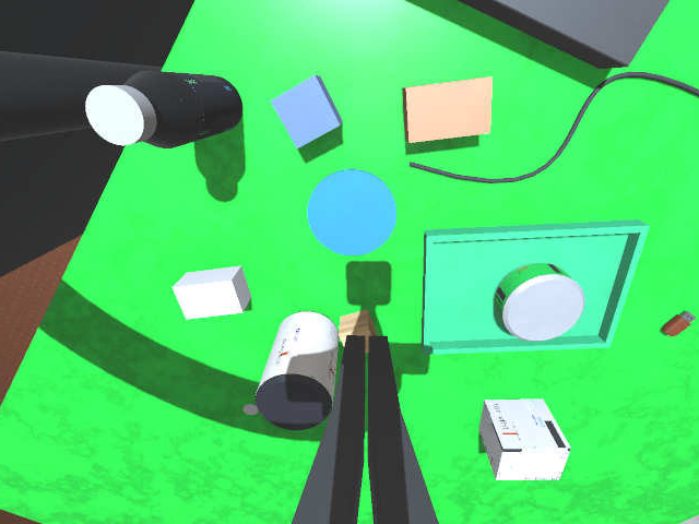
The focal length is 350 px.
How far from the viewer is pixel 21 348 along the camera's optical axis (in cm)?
159.1

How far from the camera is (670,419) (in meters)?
0.48

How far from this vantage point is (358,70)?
306 millimetres

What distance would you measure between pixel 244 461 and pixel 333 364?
0.30 meters

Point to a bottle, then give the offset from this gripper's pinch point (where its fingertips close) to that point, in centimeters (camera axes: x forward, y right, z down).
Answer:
[164,108], offset (9.7, -11.5, -12.3)

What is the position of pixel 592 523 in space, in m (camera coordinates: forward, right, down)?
(0.597, 0.423, 0.453)

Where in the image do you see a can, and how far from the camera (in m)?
[299,372], 0.328 m

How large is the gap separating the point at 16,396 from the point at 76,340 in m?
0.15

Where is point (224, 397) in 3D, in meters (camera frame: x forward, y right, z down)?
(0.490, -0.170, 0.186)

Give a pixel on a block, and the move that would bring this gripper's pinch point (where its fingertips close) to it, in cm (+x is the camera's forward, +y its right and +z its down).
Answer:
[447,109], offset (17.3, 7.6, -15.8)

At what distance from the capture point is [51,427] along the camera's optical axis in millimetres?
528

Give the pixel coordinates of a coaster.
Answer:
(352, 212)

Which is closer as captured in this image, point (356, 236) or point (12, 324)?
point (356, 236)

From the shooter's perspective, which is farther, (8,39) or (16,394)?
(8,39)

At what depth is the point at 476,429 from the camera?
19.76 inches

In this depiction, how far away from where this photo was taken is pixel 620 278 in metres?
0.37

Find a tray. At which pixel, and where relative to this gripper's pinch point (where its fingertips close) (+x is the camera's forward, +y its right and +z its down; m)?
(501,250), offset (0.258, 0.159, -0.045)

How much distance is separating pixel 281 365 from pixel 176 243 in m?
0.18

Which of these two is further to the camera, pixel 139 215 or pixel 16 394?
pixel 16 394

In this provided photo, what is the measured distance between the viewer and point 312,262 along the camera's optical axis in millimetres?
392

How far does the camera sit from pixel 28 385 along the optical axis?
0.49m

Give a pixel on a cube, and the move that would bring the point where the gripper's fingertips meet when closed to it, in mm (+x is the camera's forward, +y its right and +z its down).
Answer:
[307, 110], offset (170, -39, -154)

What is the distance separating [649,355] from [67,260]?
5.711ft
